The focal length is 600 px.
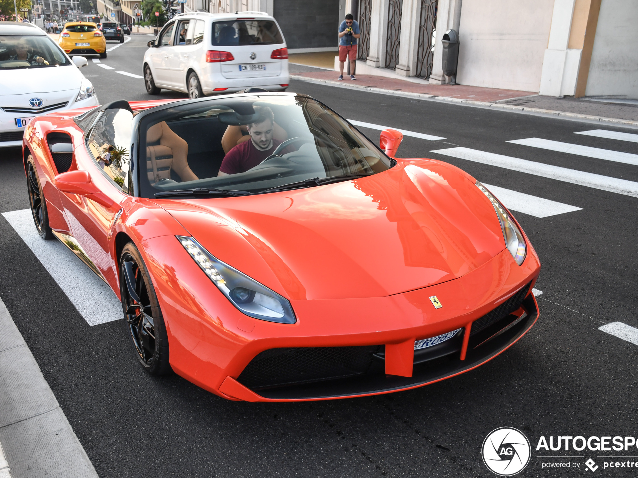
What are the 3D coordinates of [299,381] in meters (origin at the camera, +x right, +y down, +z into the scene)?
(-0.08, 0.59, 2.50)

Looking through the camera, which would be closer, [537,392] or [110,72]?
[537,392]

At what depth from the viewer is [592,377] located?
3056 millimetres

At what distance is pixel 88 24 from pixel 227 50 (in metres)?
20.5

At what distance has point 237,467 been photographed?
2486 mm

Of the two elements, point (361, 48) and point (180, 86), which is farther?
point (361, 48)

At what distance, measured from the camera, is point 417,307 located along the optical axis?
2482 millimetres

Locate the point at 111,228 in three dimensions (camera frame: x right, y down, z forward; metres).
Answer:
(-1.17, -0.06, 3.35)

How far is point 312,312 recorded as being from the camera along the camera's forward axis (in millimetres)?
2422

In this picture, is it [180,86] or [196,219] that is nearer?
[196,219]

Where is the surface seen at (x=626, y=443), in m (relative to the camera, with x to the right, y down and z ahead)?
(1.30, 0.86, 2.57)

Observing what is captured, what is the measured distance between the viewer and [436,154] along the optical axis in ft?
27.9

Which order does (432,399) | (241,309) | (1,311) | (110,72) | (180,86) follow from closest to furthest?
(241,309)
(432,399)
(1,311)
(180,86)
(110,72)

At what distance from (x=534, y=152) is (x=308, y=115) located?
224 inches

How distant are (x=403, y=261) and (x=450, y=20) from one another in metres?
16.3

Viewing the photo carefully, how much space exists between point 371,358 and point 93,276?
8.97 ft

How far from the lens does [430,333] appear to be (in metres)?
2.44

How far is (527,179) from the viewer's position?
7.18m

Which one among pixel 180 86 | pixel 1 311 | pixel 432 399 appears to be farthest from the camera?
pixel 180 86

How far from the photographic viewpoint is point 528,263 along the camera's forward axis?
297cm

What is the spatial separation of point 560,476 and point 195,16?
13.0m

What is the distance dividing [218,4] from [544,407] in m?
48.2

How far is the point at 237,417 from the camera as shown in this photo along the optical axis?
9.22 feet
